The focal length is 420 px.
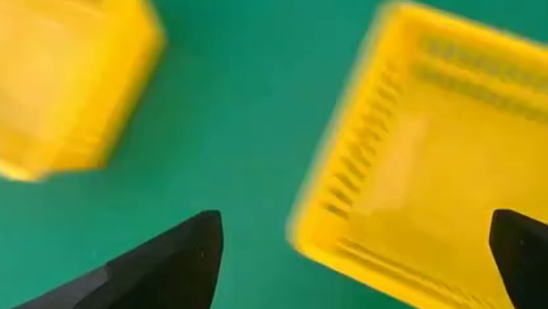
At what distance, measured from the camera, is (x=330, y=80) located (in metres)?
0.234

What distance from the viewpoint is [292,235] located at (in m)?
0.225

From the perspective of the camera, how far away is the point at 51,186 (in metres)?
0.258

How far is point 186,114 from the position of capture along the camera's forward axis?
0.816ft

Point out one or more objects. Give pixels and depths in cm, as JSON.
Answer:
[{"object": "yellow basket", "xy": [512, 177], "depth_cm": 20.5}]

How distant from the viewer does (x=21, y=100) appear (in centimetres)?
26.8

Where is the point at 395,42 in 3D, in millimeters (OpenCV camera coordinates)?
(57, -52, 192)

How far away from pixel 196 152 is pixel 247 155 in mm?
30

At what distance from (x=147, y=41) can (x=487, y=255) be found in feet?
0.715

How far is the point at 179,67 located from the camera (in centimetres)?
25.5

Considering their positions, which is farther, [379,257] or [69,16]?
[69,16]

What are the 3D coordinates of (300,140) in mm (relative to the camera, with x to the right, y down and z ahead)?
(15, -8, 232)

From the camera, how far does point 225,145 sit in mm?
241

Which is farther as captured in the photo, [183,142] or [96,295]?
[183,142]

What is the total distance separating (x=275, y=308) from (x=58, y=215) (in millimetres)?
136

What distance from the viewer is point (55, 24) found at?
0.273m

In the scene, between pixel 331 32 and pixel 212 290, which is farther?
pixel 331 32

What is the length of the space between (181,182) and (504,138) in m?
0.176
